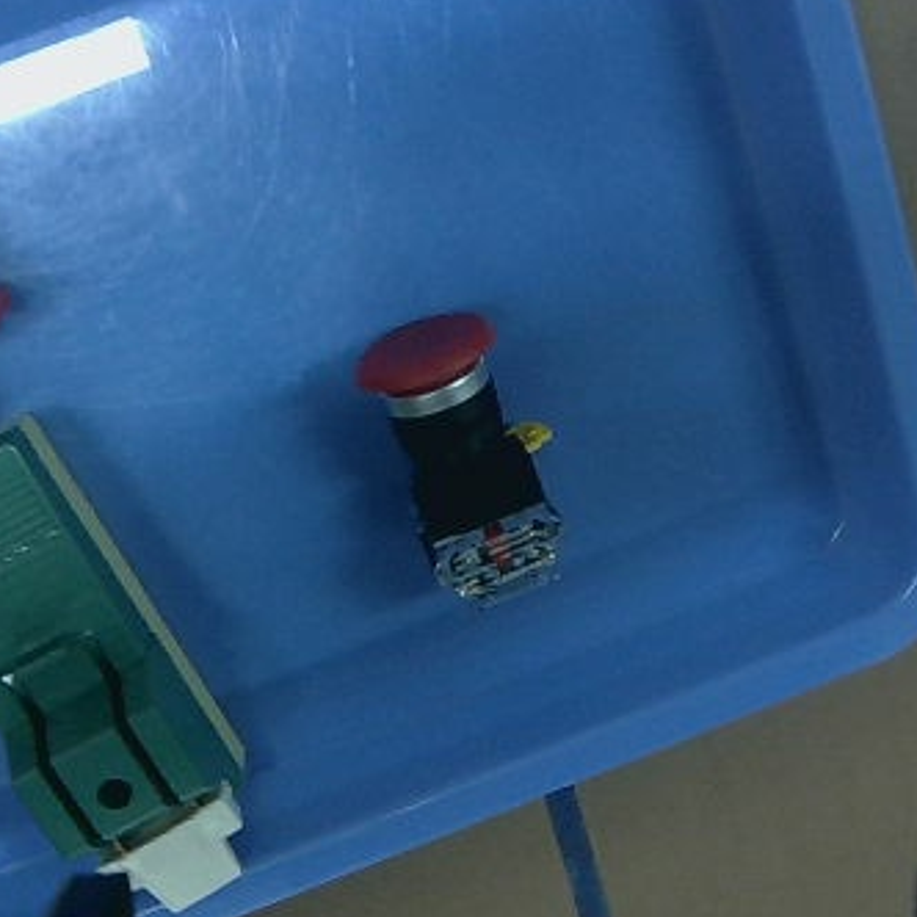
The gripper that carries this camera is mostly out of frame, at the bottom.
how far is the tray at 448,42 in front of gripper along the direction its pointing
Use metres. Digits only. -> 0.193
